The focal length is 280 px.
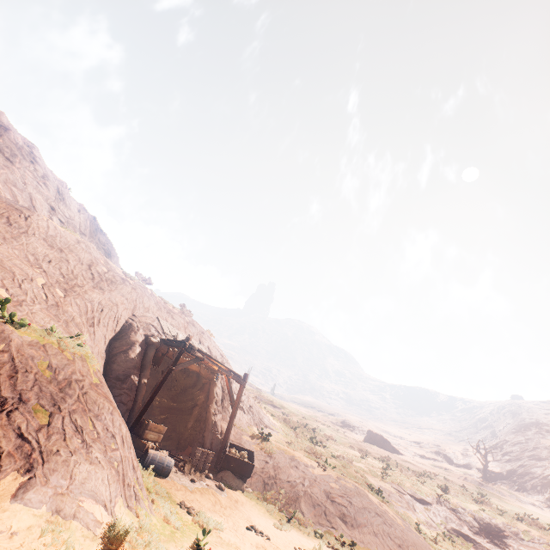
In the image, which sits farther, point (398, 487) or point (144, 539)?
point (398, 487)

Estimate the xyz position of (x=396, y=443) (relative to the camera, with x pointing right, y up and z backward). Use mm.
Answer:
(26918, -37191, -60875)

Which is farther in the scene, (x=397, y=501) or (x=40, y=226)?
(x=397, y=501)

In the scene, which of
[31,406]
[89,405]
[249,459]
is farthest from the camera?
[249,459]

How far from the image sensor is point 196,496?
31.4 ft

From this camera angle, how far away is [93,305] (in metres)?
12.4

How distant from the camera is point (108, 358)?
39.7ft

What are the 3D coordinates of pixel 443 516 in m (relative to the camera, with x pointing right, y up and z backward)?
(12.01, -17.23, -19.66)

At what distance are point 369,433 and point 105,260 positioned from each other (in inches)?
2178

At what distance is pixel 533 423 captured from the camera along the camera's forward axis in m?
61.3

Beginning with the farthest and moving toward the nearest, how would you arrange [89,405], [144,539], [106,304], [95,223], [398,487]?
[95,223]
[398,487]
[106,304]
[89,405]
[144,539]

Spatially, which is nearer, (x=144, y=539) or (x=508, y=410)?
(x=144, y=539)

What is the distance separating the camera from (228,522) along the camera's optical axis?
325 inches

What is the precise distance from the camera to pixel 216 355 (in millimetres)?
19672

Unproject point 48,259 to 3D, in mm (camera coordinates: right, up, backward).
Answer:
(-10267, 682, -12469)

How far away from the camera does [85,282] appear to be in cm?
1317

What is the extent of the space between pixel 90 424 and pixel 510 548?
27443 mm

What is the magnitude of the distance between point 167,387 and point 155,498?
38.1ft

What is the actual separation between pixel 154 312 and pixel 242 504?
35.0ft

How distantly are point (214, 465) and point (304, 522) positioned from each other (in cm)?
496

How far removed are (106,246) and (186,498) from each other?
47.1 metres

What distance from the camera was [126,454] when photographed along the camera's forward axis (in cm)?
637

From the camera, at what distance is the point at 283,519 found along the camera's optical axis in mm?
11266
